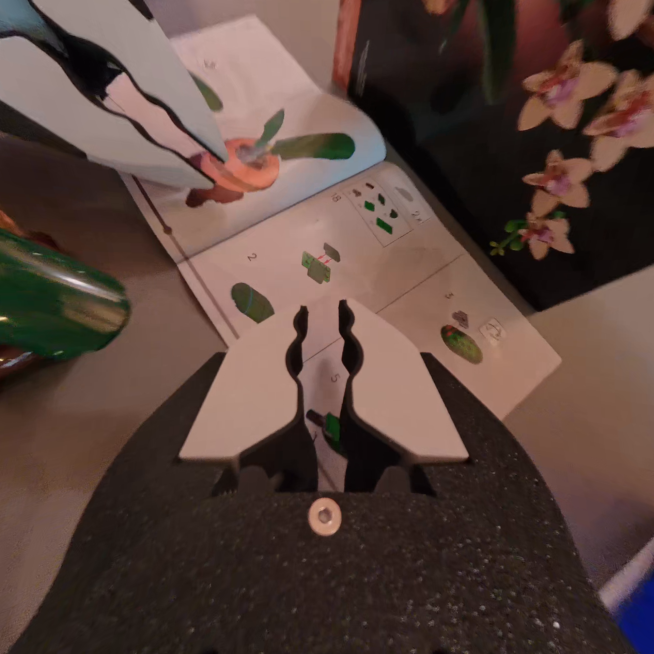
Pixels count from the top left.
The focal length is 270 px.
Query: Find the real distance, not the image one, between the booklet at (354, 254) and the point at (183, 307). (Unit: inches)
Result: 4.5 inches
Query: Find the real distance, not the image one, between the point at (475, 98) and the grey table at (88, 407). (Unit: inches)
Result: 10.7 inches
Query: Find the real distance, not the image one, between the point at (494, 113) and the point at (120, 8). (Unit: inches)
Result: 7.1 inches
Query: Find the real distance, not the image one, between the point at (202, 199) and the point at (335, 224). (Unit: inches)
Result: 3.5 inches
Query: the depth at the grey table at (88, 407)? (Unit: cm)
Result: 14.7 centimeters
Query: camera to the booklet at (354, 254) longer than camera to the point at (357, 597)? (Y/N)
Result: Y
